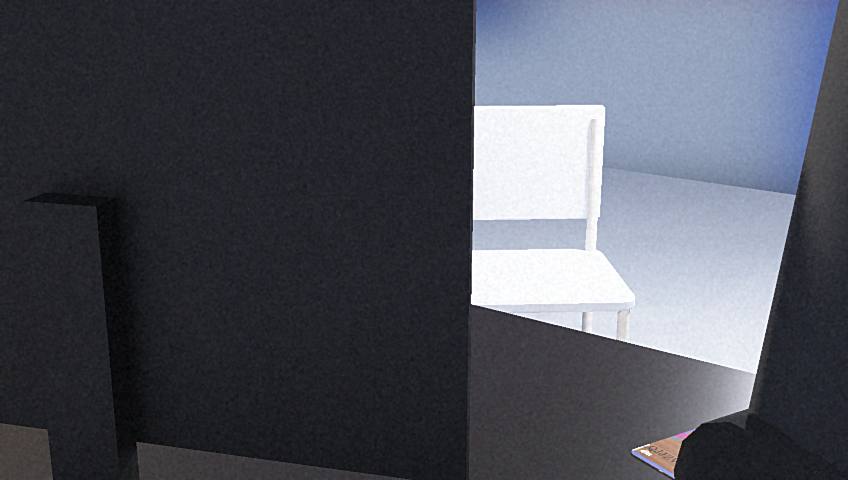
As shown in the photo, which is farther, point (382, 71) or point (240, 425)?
point (240, 425)

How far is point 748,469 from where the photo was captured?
0.594 metres

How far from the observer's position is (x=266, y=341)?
28.14 inches

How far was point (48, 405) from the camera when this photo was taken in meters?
0.745

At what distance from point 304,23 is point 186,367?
257 mm

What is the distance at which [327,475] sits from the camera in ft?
3.004

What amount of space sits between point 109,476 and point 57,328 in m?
0.113

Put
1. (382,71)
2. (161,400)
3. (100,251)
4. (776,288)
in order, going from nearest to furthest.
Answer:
(776,288) → (382,71) → (100,251) → (161,400)

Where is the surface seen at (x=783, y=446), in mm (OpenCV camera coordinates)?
(198, 114, 582)

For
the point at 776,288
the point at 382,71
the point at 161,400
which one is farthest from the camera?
the point at 161,400

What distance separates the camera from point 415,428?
0.703 meters

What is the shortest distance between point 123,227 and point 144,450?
315mm

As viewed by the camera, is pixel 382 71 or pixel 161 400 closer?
pixel 382 71

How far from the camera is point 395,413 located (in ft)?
2.309

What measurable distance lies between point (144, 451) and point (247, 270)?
1.098ft

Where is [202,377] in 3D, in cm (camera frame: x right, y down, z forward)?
(-15.4, 9.6, 73.6)

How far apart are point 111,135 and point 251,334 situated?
0.533ft

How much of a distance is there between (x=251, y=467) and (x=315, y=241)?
32.6 cm

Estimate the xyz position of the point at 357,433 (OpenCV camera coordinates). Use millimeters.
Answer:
(-45, 131, 716)

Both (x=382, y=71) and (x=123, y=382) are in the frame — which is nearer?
(x=382, y=71)

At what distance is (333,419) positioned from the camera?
0.718 meters

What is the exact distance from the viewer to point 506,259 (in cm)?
276.7

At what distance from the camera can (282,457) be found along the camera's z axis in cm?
73.7
